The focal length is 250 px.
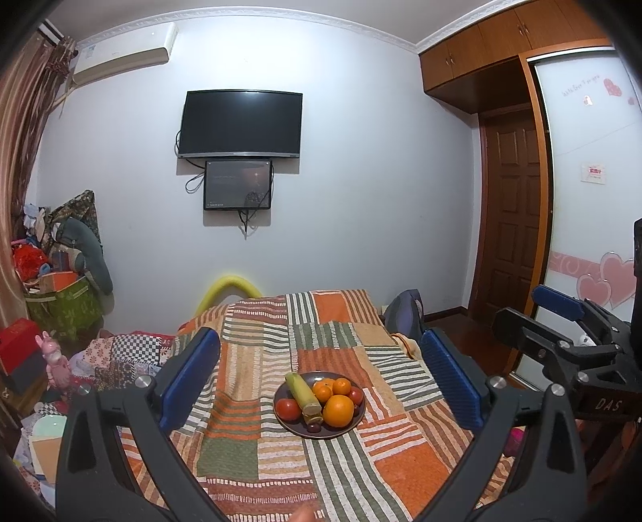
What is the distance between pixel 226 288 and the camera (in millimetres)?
1451

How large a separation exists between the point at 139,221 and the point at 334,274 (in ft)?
4.414

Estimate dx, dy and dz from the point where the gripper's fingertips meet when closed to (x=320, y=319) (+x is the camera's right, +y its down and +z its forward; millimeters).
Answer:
(-5, 166, 678)

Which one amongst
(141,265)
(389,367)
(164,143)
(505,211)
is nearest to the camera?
(389,367)

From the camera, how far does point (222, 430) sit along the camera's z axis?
366 millimetres

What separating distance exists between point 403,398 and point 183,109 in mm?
1676

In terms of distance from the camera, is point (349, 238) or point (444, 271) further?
point (444, 271)

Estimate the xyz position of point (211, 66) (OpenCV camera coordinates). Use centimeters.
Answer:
(-72.1, -126.3, 112.2)

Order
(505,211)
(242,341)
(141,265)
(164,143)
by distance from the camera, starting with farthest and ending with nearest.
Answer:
(505,211) > (141,265) > (164,143) > (242,341)

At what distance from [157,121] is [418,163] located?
189.1 centimetres

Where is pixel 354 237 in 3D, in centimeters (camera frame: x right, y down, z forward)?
(22.6, -14.9, 168.3)

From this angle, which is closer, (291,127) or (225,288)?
(291,127)

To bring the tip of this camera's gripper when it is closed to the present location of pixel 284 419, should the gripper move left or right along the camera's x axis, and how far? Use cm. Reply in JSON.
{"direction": "left", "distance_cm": 7.2}

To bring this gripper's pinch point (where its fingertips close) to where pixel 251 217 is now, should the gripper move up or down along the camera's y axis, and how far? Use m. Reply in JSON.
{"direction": "up", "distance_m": 0.285}

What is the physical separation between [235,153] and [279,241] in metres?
0.598

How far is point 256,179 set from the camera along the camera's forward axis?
1.322m

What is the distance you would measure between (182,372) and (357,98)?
1861 millimetres

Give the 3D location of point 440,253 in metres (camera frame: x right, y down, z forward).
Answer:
(1.041, -0.050, 1.988)

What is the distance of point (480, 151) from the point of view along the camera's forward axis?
6.076 feet

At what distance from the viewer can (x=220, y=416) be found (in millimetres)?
397

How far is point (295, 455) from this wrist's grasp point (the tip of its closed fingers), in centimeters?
36.9

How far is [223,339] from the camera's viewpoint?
0.624 m

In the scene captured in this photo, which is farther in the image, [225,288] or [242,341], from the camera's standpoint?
[225,288]

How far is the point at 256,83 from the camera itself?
1254 millimetres

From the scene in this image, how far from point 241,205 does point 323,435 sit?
122.8 cm

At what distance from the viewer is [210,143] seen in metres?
1.193

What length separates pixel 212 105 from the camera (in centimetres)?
114.0
